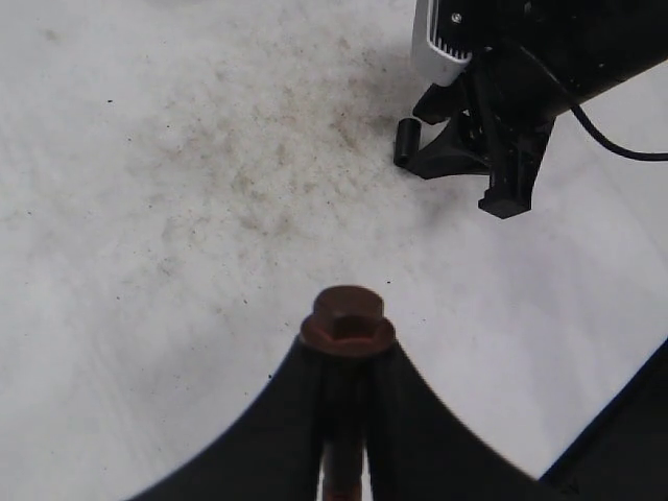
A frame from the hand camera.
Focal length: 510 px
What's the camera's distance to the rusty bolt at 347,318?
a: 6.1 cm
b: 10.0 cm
b: 10.0 cm
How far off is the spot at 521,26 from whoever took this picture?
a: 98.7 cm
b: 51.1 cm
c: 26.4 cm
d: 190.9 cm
c: 26.4 cm
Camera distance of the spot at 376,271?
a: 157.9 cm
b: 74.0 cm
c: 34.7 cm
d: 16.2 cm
c: 34.7 cm
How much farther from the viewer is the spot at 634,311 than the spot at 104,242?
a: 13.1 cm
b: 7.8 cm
a: 13.1 cm
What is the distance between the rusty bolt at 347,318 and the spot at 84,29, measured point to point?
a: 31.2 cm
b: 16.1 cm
a: 31.2 cm
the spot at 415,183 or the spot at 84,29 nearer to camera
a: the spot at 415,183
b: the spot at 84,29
b: the spot at 84,29
